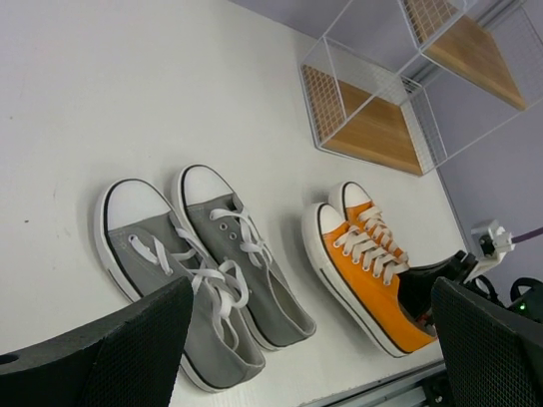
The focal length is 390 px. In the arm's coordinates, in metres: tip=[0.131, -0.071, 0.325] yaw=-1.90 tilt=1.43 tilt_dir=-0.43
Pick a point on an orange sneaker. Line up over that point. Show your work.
Orange sneaker: pixel (357, 269)
Going straight down, the gripper lands at: (117, 395)
Offset right in the image ≈ 0.244 m
Offset up in the image ≈ 0.169 m
Image right, in the arm's axes = (cos(yaw), sin(yaw)) = (cos(-1.90), sin(-1.90)) = (-0.323, -0.946)
Image up, in the arm's axes = (-sin(yaw), cos(yaw)) = (0.946, -0.323)
Move = offset right * image right + offset up * image up = 0.244 * (-0.323, -0.946) + 0.169 * (0.946, -0.323) = (0.081, -0.285) m
New position = tip + move = (0.131, -0.071) + (0.081, -0.285) = (0.212, -0.356) m
Length of the move = sqrt(0.081^2 + (-0.285)^2) = 0.296 m
Lined up before moving (within 0.02 m)? 0.296 >= 0.02, so no
